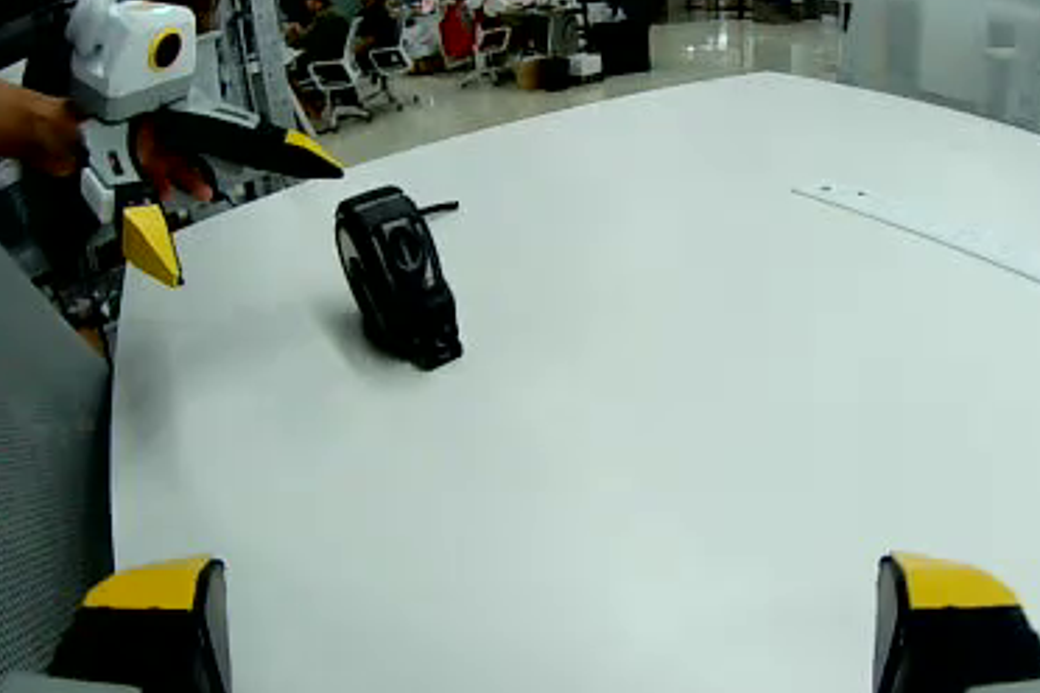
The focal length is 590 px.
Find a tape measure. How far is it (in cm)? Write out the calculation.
Pixel: (398, 275)
Edge pixels: (391, 188), (401, 355)
Apparent size = sqrt((401 - 391)**2 + (355 - 188)**2) = 167 px
Physical size ~ 9.7 cm
Depth = focal length * physical size / apparent size = 590 * 9.7 / 167 = 34.3 cm
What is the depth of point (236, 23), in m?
1.304
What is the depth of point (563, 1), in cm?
506.8
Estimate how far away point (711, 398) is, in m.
0.282
